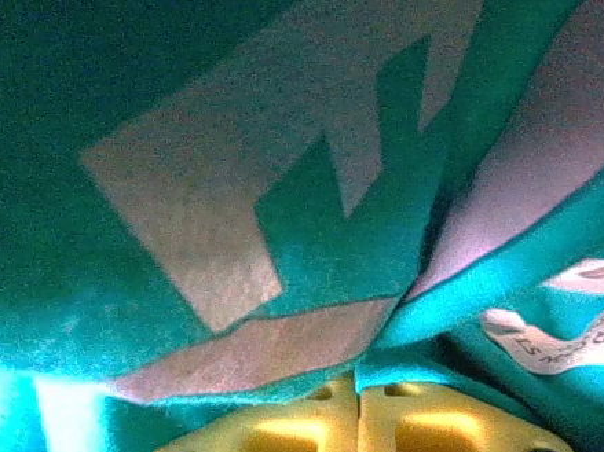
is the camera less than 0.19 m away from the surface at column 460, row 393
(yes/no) Yes.
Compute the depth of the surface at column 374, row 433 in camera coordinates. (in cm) 6.9 cm or so.
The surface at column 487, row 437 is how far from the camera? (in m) It's 0.067 m away.
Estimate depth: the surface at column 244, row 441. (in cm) It's about 7.2 cm away.
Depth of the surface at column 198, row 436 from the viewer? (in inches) Depth: 2.8 in.
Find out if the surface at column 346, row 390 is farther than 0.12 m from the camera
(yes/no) No.
